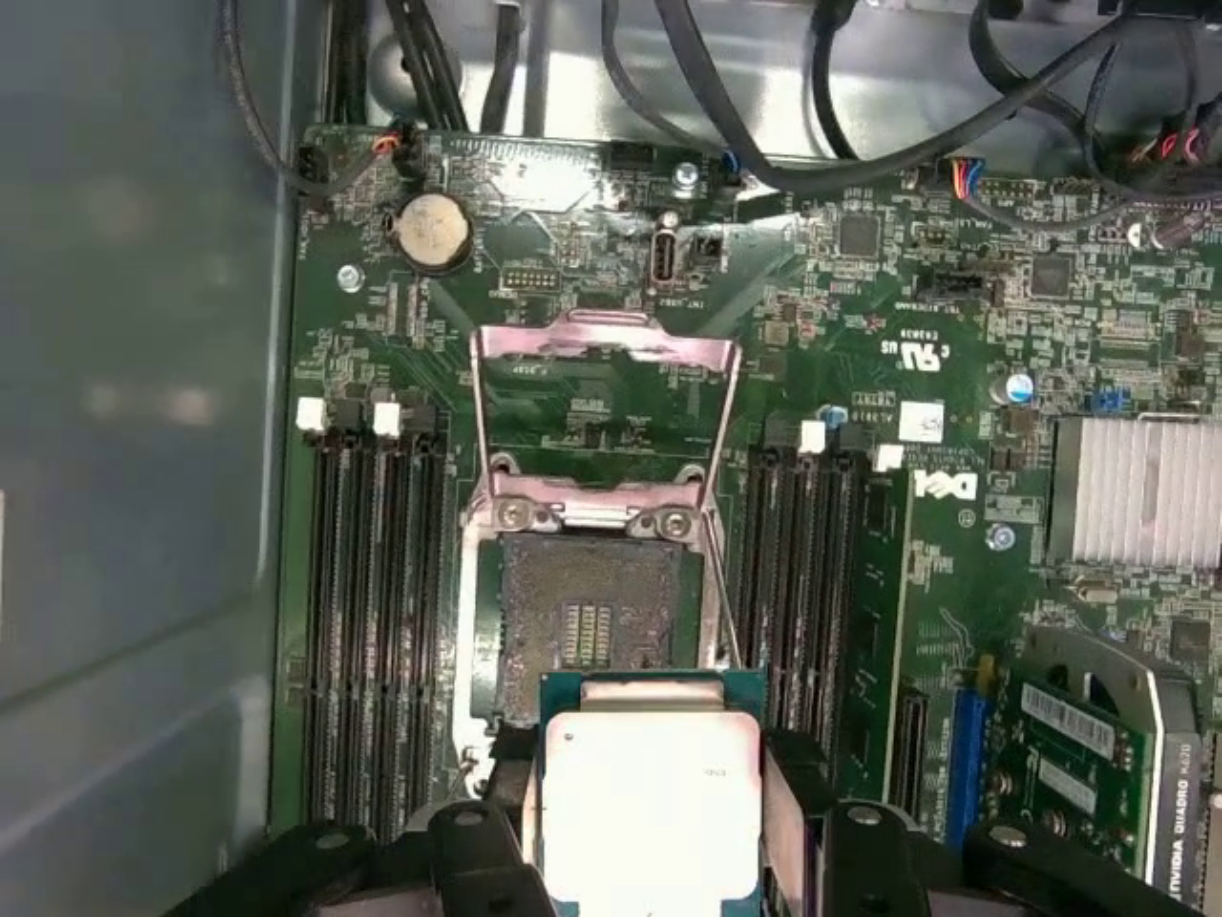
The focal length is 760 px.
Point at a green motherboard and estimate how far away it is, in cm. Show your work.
Position in the image: (913, 342)
Edge pixels: (287, 482), (1051, 487)
Size in pixels = √((1051 - 287)² + (487 - 482)²) = 764 px
Real size ≈ 22.6 cm
Distance = focal length × real size / size in pixels = 760 × 22.6 / 764 = 22.5 cm
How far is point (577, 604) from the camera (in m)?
0.220
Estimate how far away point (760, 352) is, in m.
0.222
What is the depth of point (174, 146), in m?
0.157
